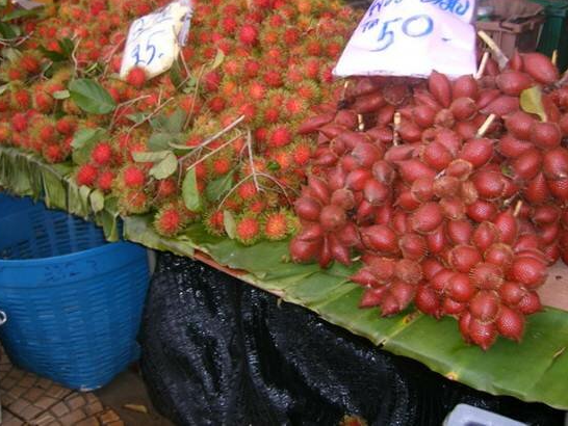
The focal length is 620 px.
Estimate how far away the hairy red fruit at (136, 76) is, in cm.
191.4
